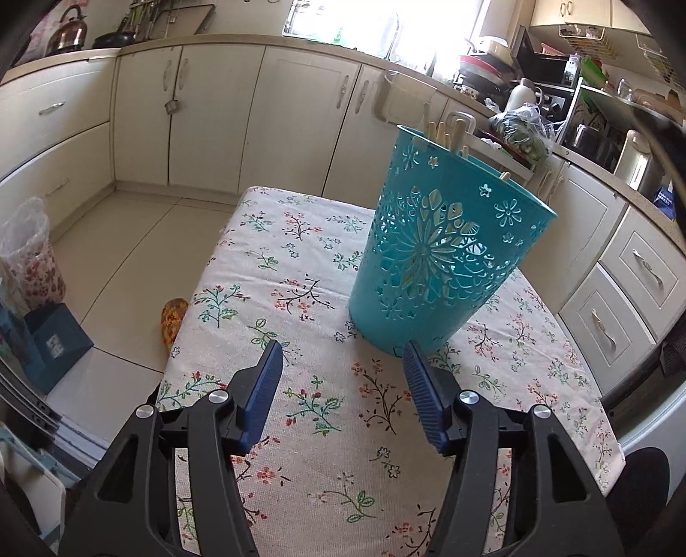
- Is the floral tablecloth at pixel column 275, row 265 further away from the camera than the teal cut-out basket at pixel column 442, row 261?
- yes
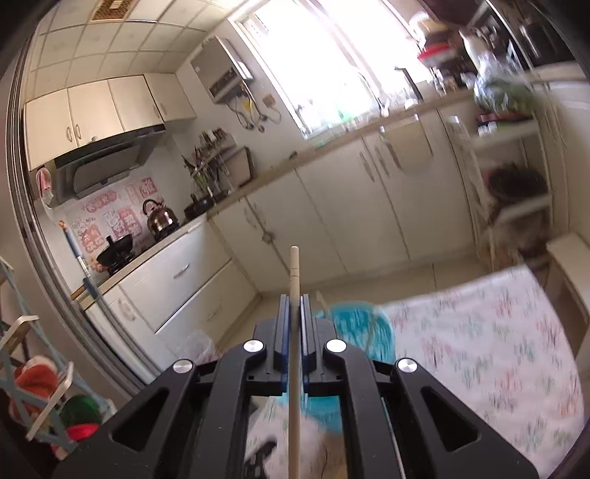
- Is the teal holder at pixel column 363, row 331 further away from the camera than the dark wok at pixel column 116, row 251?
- no
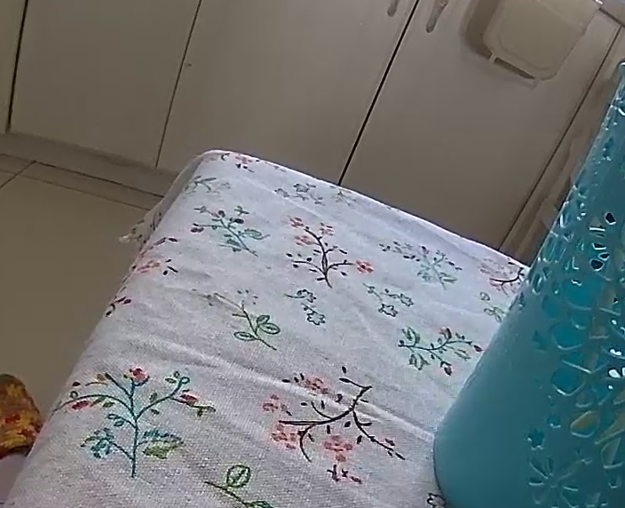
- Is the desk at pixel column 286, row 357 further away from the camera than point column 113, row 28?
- no
